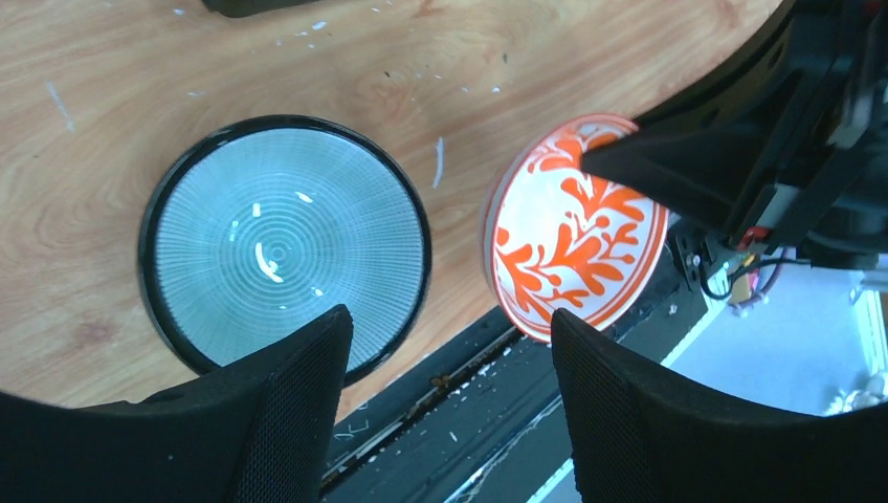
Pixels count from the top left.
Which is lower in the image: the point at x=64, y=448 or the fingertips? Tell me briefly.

In the image, the point at x=64, y=448 appears lower than the fingertips.

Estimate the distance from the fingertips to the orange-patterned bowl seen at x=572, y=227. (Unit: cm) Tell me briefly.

approx 13.4 centimeters

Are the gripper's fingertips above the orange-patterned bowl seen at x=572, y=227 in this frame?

no

